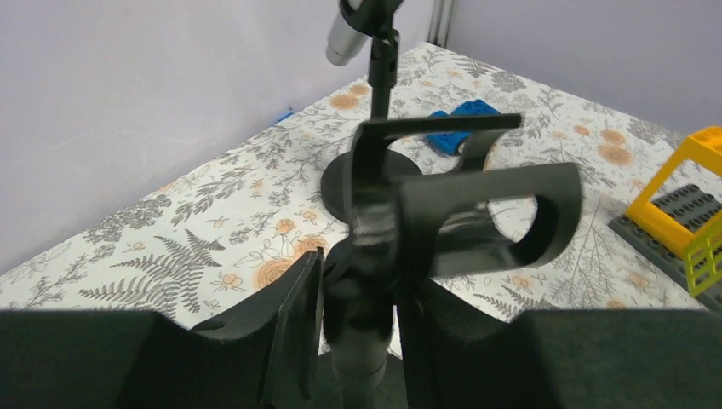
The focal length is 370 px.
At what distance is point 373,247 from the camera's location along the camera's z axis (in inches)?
4.09

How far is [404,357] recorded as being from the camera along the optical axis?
0.116 m

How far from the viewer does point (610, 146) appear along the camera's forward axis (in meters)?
0.462

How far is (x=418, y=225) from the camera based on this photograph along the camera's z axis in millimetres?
83

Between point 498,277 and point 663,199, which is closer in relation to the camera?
point 498,277

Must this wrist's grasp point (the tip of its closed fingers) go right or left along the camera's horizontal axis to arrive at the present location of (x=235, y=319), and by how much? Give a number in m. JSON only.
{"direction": "left", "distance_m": 0.024}

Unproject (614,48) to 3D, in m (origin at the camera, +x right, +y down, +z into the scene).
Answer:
(0.374, -0.238, 0.538)

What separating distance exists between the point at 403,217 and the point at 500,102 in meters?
0.509

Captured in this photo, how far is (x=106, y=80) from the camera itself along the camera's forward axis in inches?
12.16

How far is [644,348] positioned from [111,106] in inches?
15.55

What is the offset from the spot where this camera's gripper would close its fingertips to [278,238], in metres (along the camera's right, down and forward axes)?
(-0.078, 0.010, 0.201)

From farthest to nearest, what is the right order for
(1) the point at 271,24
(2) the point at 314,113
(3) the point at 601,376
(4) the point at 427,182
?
(2) the point at 314,113, (1) the point at 271,24, (4) the point at 427,182, (3) the point at 601,376

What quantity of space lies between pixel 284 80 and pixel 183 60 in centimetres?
13.8

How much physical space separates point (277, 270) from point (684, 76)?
0.602m

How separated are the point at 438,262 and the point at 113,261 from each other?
1.115 ft

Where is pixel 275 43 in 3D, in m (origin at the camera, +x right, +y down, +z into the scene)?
(-0.102, -0.192, 0.425)

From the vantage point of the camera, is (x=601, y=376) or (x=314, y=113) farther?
(x=314, y=113)

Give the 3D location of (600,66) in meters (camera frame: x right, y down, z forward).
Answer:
(0.369, -0.219, 0.561)

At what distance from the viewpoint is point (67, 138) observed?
0.307 metres

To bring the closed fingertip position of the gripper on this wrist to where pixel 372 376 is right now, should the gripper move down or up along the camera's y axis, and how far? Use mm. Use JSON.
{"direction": "down", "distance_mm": 49}

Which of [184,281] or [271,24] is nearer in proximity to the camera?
[184,281]

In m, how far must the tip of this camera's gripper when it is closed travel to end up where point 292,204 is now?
0.242

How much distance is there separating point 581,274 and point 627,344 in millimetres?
349

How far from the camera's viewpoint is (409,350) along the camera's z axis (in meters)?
0.103

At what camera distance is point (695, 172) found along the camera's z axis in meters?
0.431

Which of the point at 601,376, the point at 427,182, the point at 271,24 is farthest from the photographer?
the point at 271,24

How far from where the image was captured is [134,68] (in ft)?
1.053
